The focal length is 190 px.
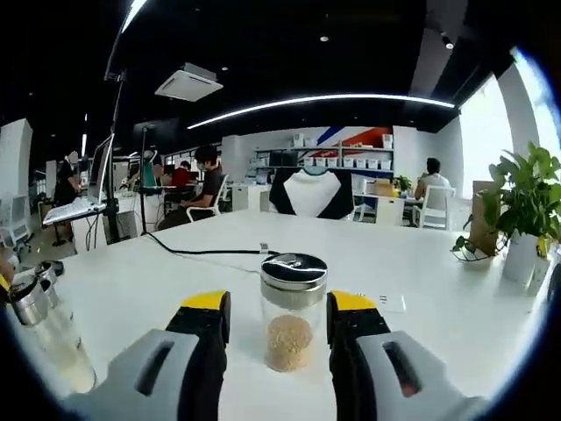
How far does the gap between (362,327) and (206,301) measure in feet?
0.265

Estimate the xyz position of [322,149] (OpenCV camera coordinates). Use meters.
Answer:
(1.284, -1.744, 5.040)

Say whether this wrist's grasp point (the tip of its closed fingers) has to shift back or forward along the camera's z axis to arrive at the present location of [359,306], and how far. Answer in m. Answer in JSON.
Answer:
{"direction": "back", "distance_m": 0.047}

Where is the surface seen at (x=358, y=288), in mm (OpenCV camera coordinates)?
(154, 148, 303)

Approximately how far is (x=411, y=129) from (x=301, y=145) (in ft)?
10.754

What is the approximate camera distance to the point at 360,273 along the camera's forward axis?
0.359 m

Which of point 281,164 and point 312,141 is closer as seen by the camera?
point 281,164

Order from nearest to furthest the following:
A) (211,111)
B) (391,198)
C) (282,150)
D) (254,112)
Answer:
(391,198) → (211,111) → (254,112) → (282,150)

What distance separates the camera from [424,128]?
344.5 centimetres

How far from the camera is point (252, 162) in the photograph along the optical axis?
5.932m

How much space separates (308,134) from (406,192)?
143.16 inches

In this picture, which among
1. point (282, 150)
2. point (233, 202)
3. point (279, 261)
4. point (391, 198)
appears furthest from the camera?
point (282, 150)

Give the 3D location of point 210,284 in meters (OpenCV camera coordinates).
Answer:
(-0.126, 0.140, 0.311)

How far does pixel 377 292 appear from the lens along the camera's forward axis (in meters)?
0.281

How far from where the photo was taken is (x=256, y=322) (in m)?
0.224

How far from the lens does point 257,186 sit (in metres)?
3.648

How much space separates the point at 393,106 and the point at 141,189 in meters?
5.174

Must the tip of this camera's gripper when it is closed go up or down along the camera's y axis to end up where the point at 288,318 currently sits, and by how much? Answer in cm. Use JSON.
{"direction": "down", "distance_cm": 3.0}

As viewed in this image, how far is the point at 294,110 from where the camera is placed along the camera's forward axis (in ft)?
15.253

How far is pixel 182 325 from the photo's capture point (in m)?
0.060

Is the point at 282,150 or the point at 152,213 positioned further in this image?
the point at 282,150

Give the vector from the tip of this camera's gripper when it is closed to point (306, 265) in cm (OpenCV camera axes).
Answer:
(1.2, -0.9, 2.0)

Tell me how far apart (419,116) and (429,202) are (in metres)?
3.499

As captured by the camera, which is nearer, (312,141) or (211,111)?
(211,111)

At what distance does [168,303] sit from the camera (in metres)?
0.236

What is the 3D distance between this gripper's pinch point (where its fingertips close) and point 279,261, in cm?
3.1

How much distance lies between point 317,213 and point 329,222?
0.524ft
